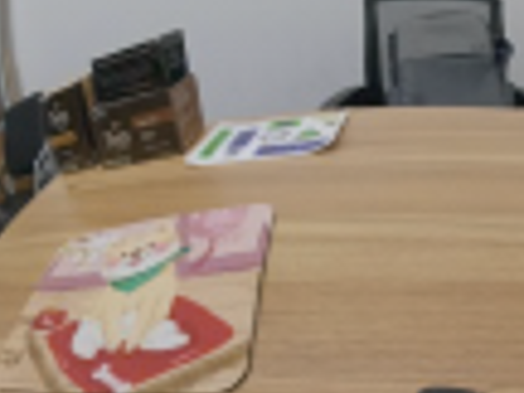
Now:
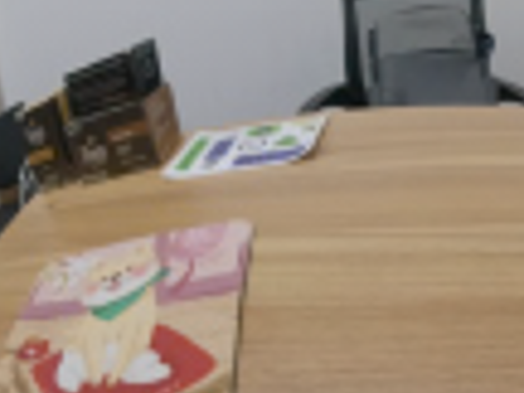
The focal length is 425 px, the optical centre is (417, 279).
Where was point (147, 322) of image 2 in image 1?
[167, 294]
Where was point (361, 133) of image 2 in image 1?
[380, 129]
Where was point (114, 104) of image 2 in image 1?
[141, 90]
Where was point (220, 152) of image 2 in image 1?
[243, 142]
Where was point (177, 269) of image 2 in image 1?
[197, 247]
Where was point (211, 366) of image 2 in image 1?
[229, 335]
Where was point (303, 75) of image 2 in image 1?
[320, 76]
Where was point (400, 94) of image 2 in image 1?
[418, 96]
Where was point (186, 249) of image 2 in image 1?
[208, 229]
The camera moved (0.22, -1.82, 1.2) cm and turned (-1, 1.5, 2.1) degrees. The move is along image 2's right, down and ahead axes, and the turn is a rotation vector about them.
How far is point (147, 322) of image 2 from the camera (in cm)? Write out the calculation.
Match in image 1: (167, 294)
Lens distortion: too large to triangulate
Depth ≈ 26.5 cm
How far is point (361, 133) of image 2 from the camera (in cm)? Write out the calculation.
Match in image 1: (380, 129)
Lens distortion: too large to triangulate
Depth ≈ 49.4 cm
